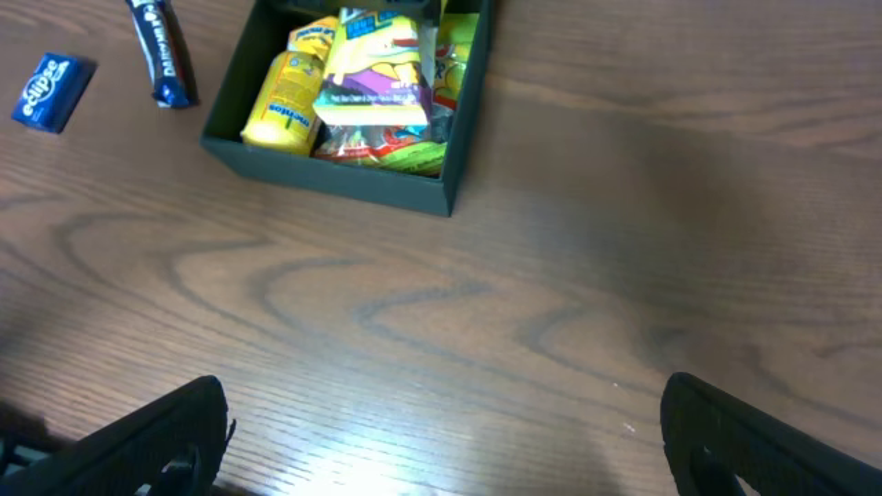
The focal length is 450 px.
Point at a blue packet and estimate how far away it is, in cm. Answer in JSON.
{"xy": [62, 75], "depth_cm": 43.9}
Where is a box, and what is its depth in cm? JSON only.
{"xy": [400, 190], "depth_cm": 35.4}
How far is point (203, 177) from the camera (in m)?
0.42
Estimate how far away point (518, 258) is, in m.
0.38
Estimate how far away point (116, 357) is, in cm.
38.4
